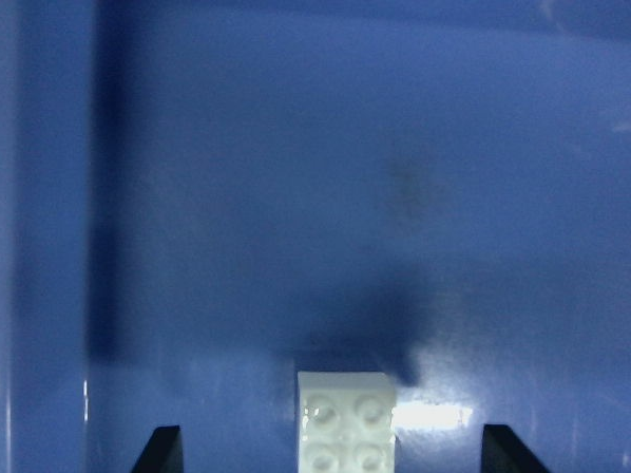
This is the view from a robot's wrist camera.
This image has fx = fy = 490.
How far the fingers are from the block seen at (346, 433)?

Roughly 4 millimetres.

